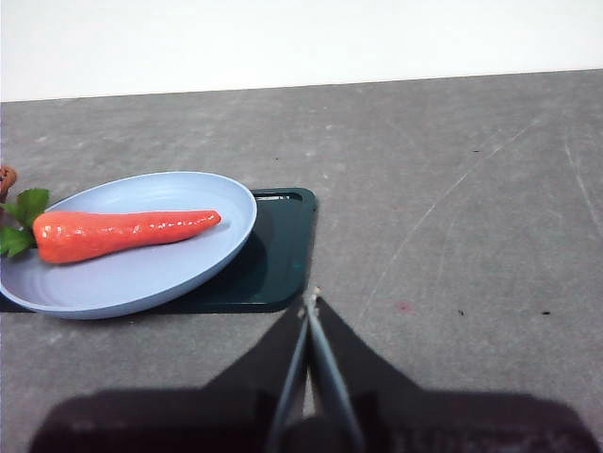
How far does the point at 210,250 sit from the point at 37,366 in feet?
0.45

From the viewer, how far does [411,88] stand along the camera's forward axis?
0.68 m

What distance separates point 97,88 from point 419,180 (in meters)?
0.65

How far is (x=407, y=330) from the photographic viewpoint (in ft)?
0.90

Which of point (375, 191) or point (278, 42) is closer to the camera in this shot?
point (375, 191)

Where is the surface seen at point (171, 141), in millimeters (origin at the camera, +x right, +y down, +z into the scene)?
(-188, -115, 581)

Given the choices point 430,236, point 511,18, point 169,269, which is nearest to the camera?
point 169,269

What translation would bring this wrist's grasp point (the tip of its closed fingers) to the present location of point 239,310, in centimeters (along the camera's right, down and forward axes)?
(-5.0, 3.0, 17.6)

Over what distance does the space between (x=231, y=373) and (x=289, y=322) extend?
0.03 meters

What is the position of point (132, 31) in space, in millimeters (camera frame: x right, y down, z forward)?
(-299, -328, 723)

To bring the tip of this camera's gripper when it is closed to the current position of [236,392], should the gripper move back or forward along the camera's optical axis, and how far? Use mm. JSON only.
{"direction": "back", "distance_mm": 66}

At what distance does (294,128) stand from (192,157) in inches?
5.62

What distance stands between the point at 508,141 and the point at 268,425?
49.9cm

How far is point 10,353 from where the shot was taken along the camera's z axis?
0.29 metres

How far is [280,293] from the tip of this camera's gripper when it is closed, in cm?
18.2

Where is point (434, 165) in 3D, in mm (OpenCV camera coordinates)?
(135, -64, 457)

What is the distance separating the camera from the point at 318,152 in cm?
51.1

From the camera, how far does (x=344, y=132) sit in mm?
555

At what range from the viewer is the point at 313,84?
2.433 ft

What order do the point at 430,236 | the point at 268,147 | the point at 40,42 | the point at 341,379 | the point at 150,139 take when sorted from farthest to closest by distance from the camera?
the point at 40,42, the point at 150,139, the point at 268,147, the point at 430,236, the point at 341,379

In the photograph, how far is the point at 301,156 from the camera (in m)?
0.51

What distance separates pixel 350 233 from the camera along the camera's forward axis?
1.206ft

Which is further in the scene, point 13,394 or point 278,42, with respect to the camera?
point 278,42

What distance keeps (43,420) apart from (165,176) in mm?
238

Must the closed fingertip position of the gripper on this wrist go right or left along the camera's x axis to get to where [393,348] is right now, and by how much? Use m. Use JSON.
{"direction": "right", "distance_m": 0.051}

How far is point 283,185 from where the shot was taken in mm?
451

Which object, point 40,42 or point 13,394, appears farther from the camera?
point 40,42
